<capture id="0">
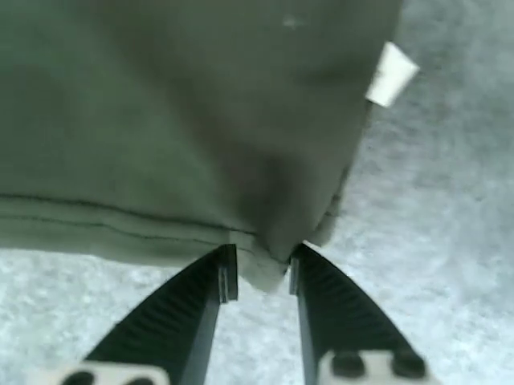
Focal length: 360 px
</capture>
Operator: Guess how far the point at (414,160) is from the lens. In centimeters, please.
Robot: 13.1 cm
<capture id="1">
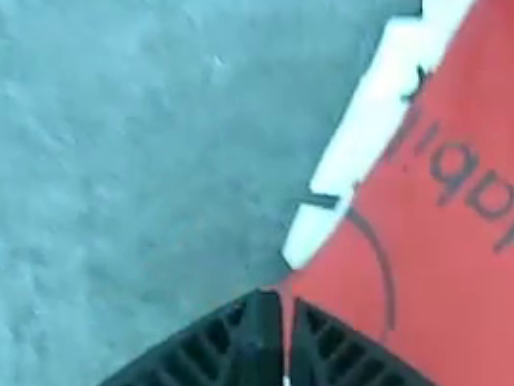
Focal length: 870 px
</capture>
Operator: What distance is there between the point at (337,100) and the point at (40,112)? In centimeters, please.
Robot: 9.2 cm
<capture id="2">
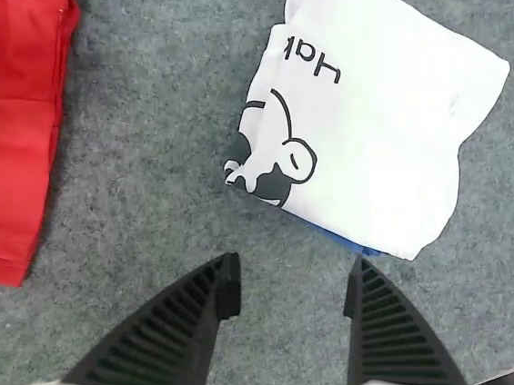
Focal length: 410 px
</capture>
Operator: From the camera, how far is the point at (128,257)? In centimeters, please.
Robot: 26.8 cm
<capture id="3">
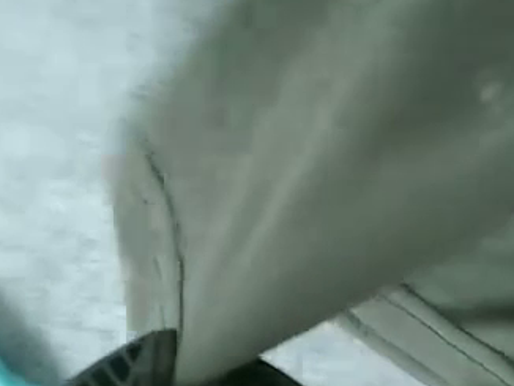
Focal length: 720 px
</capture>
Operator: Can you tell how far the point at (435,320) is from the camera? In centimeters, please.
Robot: 20.5 cm
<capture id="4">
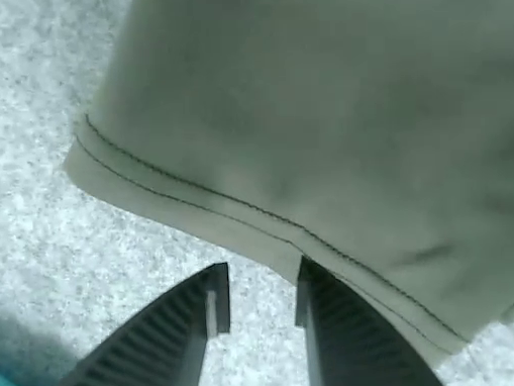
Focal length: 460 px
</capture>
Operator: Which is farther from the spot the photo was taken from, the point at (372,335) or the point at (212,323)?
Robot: The point at (212,323)
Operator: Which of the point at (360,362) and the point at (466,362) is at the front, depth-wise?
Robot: The point at (360,362)
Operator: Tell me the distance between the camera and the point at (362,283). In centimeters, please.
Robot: 17.0 cm
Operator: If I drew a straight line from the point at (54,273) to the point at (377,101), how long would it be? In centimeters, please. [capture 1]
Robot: 11.3 cm
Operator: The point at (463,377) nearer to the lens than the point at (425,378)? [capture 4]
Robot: No
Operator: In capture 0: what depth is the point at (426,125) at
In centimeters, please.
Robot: 12.5 cm
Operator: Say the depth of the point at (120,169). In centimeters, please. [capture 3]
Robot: 22.7 cm
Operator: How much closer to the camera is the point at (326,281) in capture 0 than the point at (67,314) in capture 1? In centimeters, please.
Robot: 16.6 cm
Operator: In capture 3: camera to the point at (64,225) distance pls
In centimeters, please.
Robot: 23.4 cm
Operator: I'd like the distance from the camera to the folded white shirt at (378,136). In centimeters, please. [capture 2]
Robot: 25.7 cm
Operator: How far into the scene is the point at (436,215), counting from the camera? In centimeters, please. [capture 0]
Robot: 14.4 cm
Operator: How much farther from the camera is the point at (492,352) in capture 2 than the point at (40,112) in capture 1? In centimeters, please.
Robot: 6.0 cm
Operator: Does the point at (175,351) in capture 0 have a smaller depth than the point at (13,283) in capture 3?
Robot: Yes
